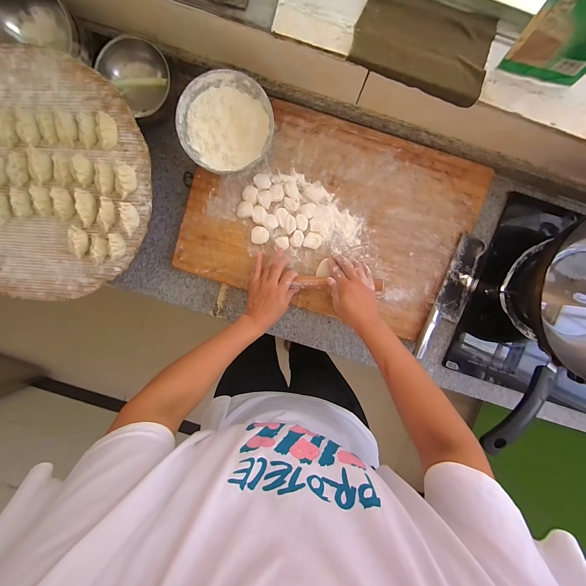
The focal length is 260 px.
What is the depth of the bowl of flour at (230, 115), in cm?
49.6
